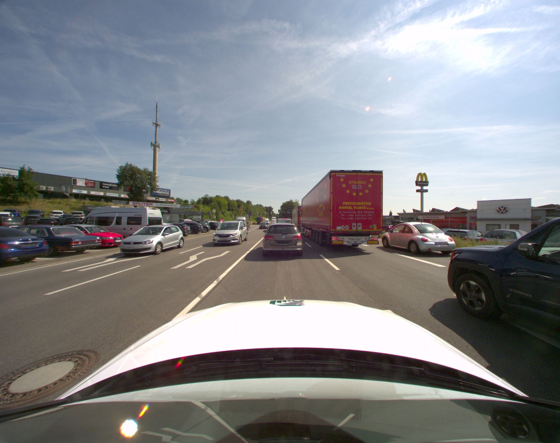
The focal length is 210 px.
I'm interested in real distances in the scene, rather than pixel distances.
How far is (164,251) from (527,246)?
41.3 feet

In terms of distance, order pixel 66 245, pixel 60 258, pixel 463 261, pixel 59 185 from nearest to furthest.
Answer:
pixel 463 261 → pixel 60 258 → pixel 66 245 → pixel 59 185

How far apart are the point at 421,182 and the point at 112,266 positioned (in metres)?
57.0

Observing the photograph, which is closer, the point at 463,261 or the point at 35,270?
the point at 463,261

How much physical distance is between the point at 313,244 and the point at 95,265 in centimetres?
1086

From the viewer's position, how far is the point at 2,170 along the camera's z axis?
50856mm

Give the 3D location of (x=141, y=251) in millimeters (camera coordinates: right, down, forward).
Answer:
(-7043, 1499, 10387)

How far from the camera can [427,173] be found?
48.8 metres

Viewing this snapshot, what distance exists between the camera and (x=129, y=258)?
9.35 m

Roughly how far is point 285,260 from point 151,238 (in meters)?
7.18

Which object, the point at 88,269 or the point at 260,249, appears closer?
the point at 88,269

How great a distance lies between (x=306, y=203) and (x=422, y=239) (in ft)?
37.1

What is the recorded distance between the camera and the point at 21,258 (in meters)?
7.86

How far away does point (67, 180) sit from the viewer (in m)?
60.1

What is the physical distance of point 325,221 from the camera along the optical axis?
11054 millimetres

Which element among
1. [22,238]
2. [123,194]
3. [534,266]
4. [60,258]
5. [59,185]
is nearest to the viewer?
[534,266]

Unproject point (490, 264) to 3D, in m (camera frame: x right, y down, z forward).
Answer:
(2.99, 0.62, 3.03)

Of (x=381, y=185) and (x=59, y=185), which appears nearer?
(x=381, y=185)

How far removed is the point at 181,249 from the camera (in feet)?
39.3

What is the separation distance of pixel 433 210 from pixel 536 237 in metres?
43.4

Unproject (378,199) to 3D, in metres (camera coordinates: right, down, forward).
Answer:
(4.61, -0.98, 10.21)

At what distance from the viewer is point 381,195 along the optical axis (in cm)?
1016

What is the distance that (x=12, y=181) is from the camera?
1788 inches
